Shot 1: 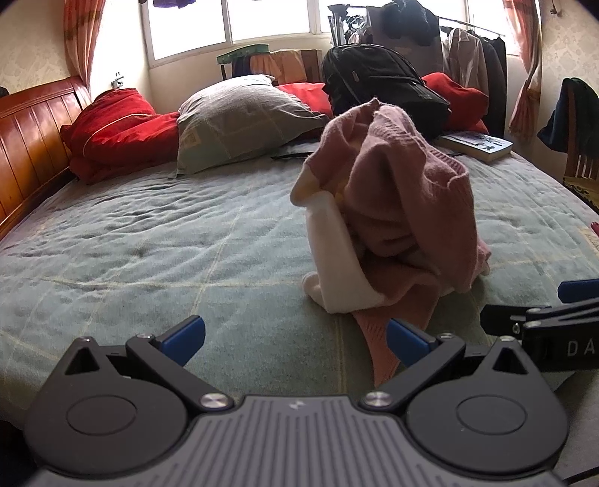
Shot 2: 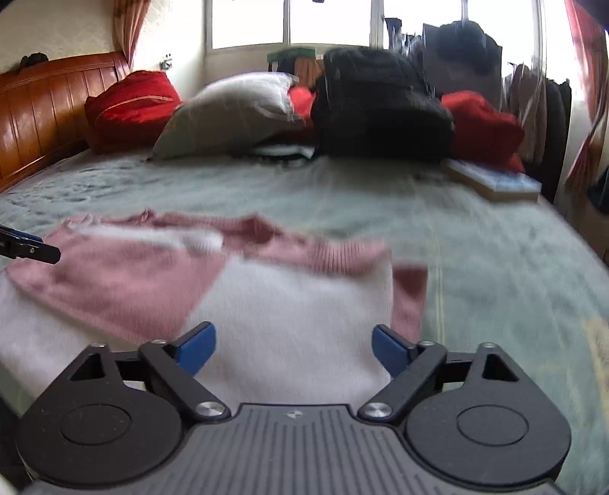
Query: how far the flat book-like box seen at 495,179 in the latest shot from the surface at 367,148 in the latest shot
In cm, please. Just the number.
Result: 32.2
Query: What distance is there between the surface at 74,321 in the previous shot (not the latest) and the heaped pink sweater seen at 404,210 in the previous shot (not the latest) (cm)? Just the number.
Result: 41.5
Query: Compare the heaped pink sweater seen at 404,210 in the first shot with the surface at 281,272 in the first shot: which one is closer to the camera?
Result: heaped pink sweater seen at 404,210 in the first shot
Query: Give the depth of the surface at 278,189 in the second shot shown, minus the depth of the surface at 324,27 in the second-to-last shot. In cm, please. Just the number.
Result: -144.1
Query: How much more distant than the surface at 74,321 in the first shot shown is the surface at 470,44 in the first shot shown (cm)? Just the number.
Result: 96.9
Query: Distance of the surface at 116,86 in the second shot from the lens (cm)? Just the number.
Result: 93.0
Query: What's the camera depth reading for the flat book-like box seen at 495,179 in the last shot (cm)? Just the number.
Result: 52.8
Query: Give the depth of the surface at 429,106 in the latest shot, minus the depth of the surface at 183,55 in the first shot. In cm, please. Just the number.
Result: -141.5
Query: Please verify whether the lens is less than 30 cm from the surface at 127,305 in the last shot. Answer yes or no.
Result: yes
